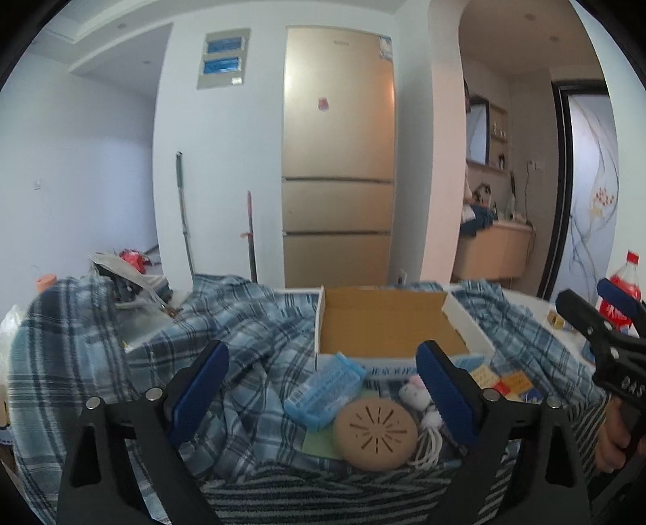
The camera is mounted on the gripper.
Input: farther from camera: pixel (248, 321) than pixel (411, 145)?
Output: No
Input: how far past pixel (512, 292) is pixel (461, 219), depth-wise
(in m)
Output: Pixel (461, 219) is farther by 0.80 m.
Input: Tell me the distance from the viewpoint to pixel (145, 104). (in m)
Output: 2.17 m from the camera.
Input: Please report the distance between the lens and pixel (137, 165). (in m)
Output: Estimated at 2.40 m.
Input: camera to pixel (185, 107) distance pls
(in m)
Output: Depth: 1.20 m.
Input: Measure pixel (461, 219) to pixel (411, 145), straight line. (in m)
Output: Roughly 0.55 m.
